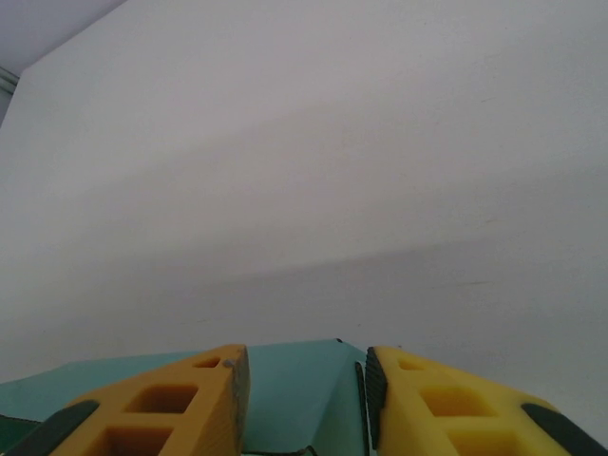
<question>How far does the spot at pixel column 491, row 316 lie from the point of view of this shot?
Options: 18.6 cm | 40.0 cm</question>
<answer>18.6 cm</answer>
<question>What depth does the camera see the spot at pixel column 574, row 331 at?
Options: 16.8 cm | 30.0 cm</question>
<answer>16.8 cm</answer>
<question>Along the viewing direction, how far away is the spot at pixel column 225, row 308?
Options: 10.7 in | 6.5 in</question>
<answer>10.7 in</answer>
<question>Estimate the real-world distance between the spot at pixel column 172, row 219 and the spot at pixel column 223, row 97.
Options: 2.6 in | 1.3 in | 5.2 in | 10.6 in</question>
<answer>5.2 in</answer>
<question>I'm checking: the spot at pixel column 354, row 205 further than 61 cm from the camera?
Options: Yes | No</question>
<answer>No</answer>
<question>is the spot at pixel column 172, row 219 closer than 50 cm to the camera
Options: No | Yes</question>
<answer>Yes</answer>
